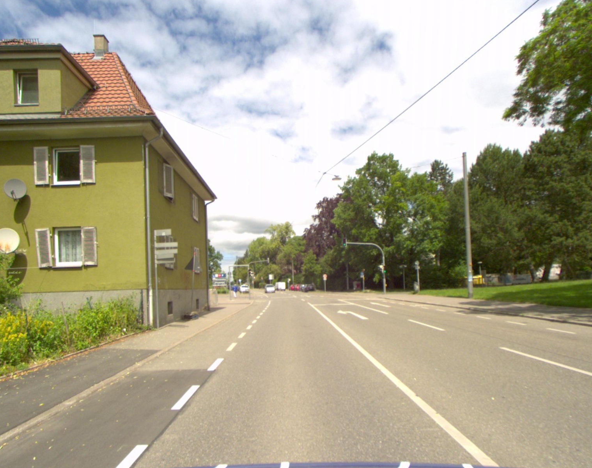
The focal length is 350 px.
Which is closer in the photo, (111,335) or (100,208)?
(111,335)

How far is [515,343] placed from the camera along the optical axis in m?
8.86

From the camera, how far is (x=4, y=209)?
11.7 m

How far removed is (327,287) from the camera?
221 ft

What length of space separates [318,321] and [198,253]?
25.3 feet

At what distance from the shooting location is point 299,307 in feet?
74.5

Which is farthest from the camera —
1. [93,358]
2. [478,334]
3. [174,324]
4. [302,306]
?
[302,306]

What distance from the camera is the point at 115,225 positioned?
11.8 meters

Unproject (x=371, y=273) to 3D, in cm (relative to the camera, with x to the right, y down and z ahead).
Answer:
(1052, 572, 4978)

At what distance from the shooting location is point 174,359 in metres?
7.75

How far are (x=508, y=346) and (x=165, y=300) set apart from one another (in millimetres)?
11206

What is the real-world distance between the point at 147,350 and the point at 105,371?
7.32 feet

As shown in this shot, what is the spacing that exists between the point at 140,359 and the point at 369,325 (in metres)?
8.06

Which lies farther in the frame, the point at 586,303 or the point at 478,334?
the point at 586,303

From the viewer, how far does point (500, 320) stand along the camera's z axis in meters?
13.8

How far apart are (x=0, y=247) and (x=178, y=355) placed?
299 inches

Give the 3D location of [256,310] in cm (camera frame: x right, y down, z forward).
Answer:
(-255, 484, 2187)

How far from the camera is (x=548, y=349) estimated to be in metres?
8.00

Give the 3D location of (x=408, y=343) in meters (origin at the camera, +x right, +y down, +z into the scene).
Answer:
(2.91, 2.83, 8.96)

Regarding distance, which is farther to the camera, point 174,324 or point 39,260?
point 174,324

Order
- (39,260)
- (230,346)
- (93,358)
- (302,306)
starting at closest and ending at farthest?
1. (93,358)
2. (230,346)
3. (39,260)
4. (302,306)

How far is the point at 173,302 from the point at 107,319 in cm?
456

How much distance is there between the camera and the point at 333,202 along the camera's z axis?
7613 centimetres
